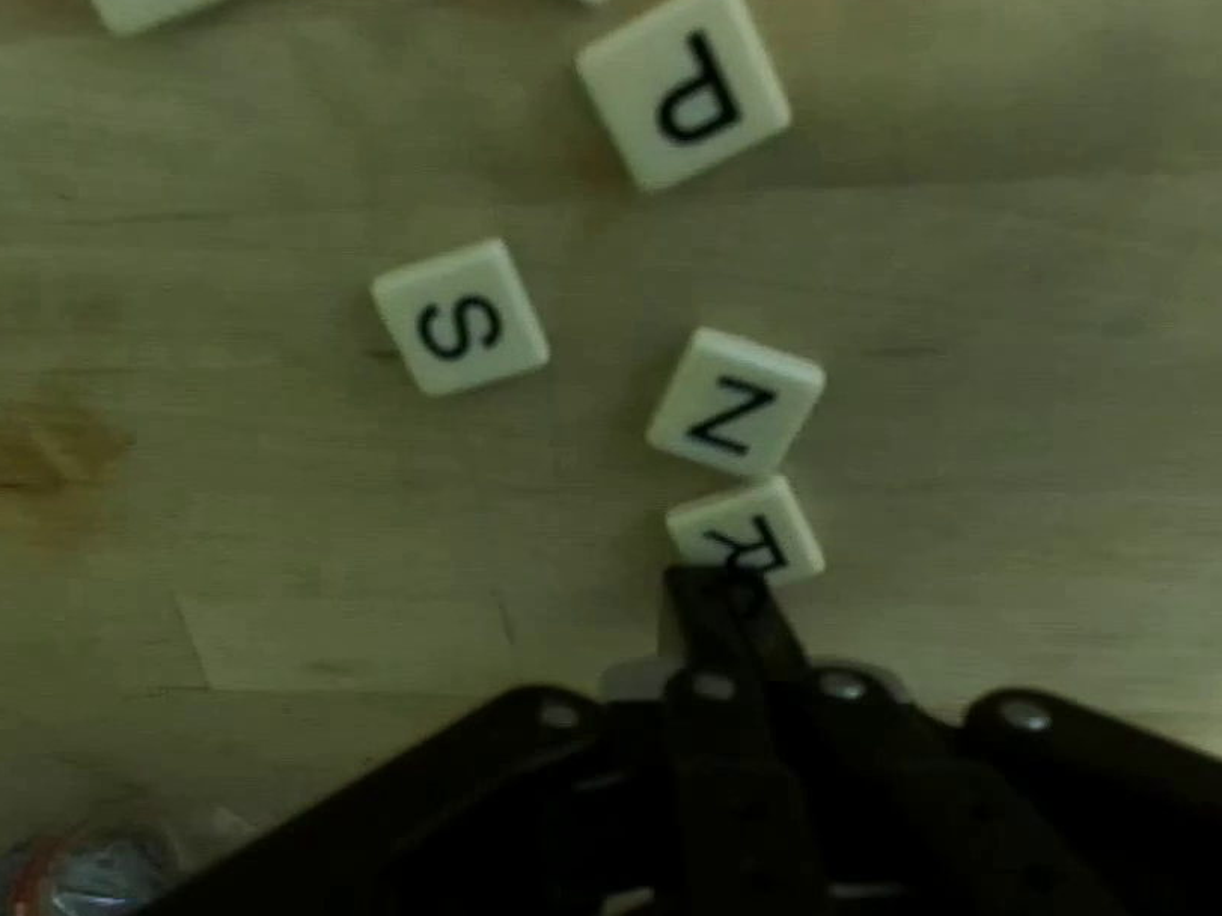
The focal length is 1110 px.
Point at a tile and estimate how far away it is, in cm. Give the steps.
Pixel: (683, 85)
Edge pixels: (605, 123), (764, 47)
Size in the image = √((764 - 605)² + (123 - 47)²) = 176 px
True size ≈ 1.9 cm
Depth = focal length × true size / size in the image = 1110 × 1.9 / 176 = 12.0 cm
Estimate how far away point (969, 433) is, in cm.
15.3
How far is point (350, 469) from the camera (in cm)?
17.1
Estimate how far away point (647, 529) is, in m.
0.172
